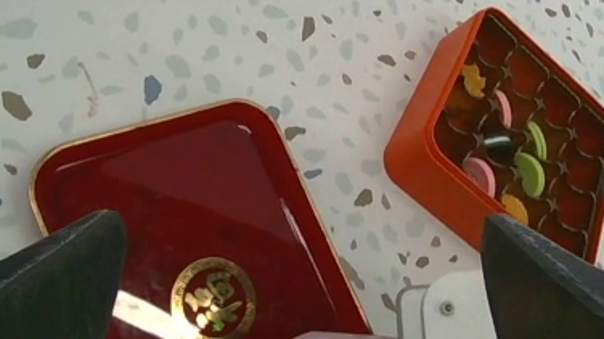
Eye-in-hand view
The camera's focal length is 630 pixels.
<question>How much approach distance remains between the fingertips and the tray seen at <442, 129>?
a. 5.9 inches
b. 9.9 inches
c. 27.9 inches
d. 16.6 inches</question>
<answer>b</answer>
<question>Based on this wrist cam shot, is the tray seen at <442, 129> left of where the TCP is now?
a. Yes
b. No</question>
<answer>b</answer>
